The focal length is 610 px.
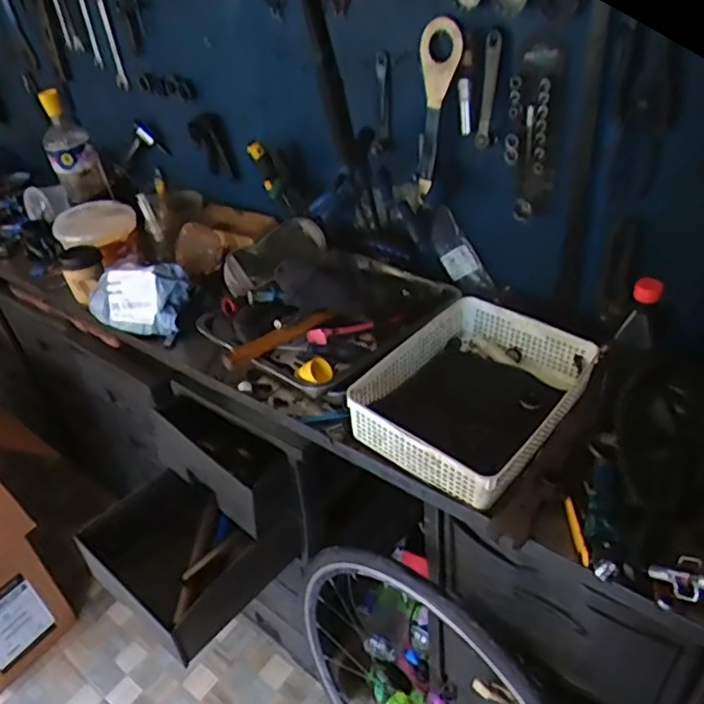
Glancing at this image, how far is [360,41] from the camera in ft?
3.303

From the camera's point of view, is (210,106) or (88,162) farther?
(88,162)

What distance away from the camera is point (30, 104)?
69.85 inches

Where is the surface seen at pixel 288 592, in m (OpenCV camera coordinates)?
(-0.141, 0.535, 1.367)

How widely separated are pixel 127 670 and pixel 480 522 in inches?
48.36

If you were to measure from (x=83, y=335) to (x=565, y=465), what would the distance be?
3.629ft

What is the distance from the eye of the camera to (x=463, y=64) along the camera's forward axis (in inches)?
36.84

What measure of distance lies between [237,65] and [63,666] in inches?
59.39

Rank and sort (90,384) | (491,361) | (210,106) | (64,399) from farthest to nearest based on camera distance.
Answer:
(64,399) > (90,384) > (210,106) > (491,361)

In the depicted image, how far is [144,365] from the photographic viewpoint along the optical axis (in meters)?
1.288

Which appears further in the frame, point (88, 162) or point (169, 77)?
point (88, 162)

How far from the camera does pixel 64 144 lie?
1434 mm

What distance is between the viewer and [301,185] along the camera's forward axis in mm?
1261

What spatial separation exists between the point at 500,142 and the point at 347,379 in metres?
0.439

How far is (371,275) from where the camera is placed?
1.087m

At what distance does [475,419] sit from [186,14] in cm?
96.3

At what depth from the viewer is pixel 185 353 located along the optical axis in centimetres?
116.4

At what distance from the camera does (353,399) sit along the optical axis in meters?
0.852

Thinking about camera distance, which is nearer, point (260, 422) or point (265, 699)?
point (260, 422)

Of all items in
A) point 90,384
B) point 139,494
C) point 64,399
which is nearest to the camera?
point 139,494

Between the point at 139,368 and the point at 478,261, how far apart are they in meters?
0.728

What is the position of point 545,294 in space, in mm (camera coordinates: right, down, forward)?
(334, -100, 1056)

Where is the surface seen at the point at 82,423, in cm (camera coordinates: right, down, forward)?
(-80.3, 21.4, 182.5)
